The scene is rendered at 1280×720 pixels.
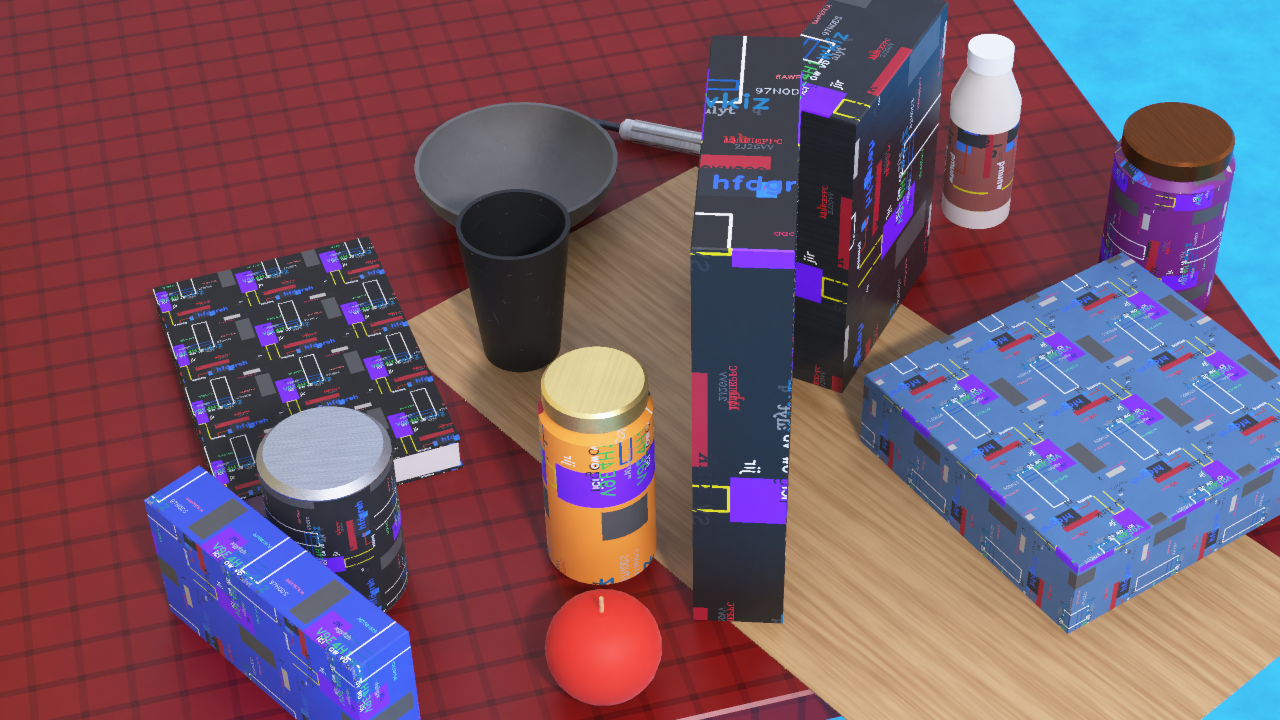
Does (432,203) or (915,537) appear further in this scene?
(432,203)

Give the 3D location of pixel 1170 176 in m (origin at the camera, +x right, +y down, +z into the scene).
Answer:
(0.325, -0.112, 1.351)

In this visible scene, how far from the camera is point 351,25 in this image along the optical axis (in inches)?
67.74

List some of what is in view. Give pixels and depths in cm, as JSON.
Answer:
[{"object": "jar", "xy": [598, 465], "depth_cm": 120.2}]

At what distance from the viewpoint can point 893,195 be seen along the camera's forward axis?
1.362 meters

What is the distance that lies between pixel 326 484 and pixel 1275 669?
129.0 centimetres

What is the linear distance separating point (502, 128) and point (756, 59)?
0.411 m

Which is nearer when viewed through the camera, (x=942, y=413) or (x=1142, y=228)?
(x=942, y=413)

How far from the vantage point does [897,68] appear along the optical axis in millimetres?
1293

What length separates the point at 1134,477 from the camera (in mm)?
1250

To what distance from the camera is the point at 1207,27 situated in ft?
9.918

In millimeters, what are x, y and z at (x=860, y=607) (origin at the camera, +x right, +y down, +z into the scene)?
(126, 141, 1256)

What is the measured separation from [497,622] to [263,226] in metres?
0.411

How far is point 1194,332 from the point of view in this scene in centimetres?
134.2

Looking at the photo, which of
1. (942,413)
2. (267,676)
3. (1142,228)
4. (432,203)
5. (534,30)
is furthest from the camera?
(534,30)

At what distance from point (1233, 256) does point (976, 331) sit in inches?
55.30

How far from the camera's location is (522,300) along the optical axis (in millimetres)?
1364

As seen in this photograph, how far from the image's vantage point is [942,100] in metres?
1.628
